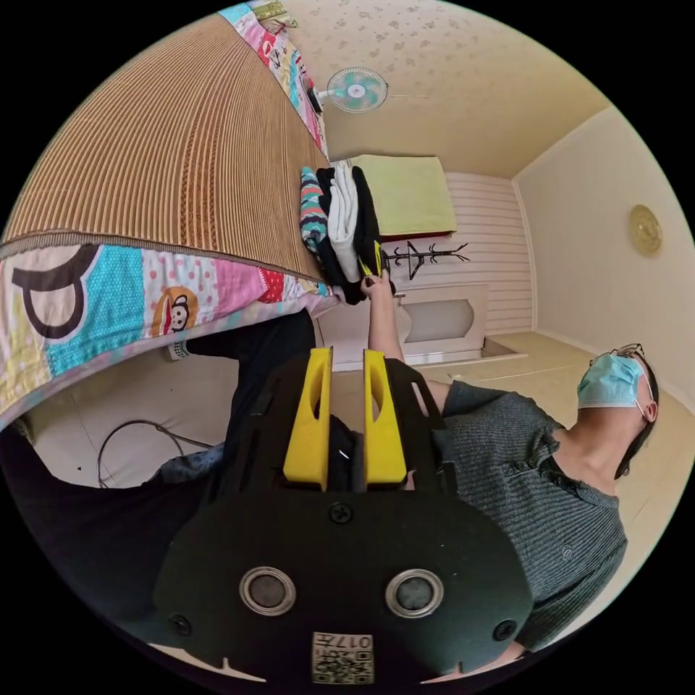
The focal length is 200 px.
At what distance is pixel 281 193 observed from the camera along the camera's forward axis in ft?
1.71

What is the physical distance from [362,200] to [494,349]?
2666 millimetres

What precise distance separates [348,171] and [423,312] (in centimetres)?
230.8

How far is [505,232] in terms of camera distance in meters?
2.27

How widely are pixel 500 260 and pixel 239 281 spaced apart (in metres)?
3.50

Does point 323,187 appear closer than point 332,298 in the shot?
Yes

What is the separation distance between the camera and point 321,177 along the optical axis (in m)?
0.69

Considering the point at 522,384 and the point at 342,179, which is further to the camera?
the point at 522,384

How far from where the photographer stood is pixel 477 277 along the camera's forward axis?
253.9 cm

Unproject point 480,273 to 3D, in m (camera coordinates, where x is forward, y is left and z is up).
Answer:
(2.515, -1.931, 1.206)

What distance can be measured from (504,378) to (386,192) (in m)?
2.45

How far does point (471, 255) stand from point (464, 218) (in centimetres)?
59.2

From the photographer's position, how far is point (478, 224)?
7.615 feet

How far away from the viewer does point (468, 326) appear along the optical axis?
2686 millimetres

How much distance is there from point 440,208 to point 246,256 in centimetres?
275.1

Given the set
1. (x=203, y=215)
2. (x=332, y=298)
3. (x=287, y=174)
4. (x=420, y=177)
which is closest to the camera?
(x=203, y=215)

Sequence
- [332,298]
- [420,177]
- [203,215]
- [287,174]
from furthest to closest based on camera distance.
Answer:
[420,177]
[332,298]
[287,174]
[203,215]

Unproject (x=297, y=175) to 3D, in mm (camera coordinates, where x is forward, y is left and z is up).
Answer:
(637, 215, 745)

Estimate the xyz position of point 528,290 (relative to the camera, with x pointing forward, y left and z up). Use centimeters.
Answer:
(244.7, -288.6, 103.9)

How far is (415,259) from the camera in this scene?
8.221 ft

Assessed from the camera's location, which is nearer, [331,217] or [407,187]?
[331,217]

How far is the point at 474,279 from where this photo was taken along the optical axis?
2.56 metres

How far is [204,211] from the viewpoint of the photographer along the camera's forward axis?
9.59 inches
